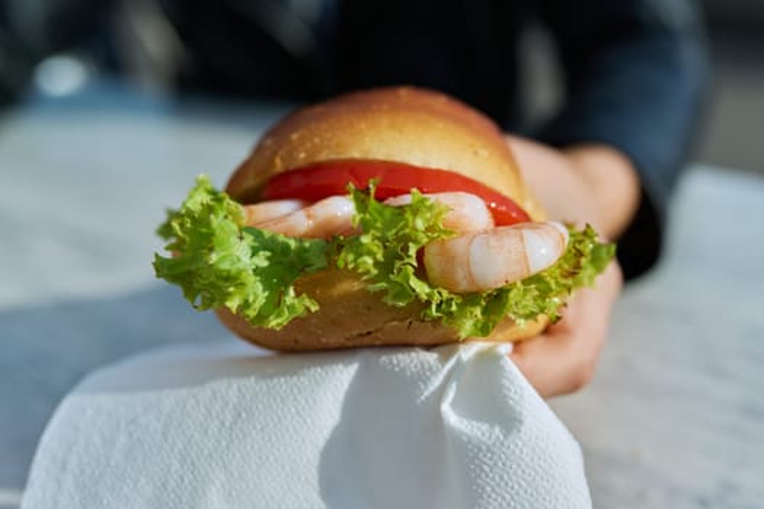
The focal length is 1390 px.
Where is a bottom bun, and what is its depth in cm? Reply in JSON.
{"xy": [360, 322], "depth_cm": 42.0}
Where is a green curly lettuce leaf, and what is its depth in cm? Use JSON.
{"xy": [368, 255], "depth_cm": 39.4}
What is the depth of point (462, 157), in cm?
43.3
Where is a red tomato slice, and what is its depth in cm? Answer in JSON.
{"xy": [387, 183], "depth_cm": 41.7}
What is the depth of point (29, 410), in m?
0.510
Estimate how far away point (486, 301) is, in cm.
40.4
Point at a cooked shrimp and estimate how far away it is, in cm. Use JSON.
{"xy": [494, 256], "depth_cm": 39.2}
